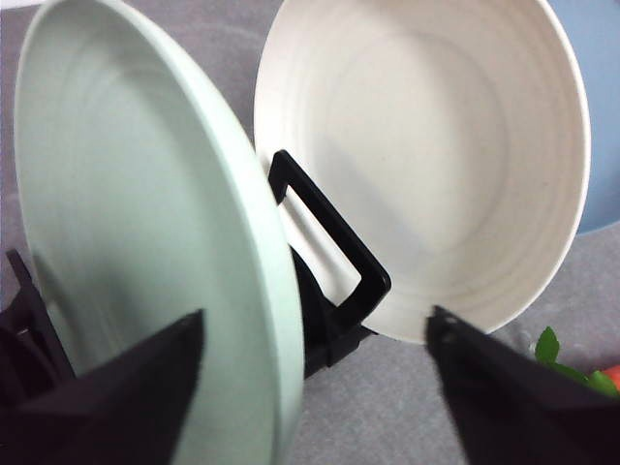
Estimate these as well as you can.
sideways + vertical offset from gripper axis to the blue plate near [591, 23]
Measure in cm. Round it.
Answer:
Move the gripper 18 cm right and 10 cm up.
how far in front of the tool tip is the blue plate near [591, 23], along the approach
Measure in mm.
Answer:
I'd say 213 mm.
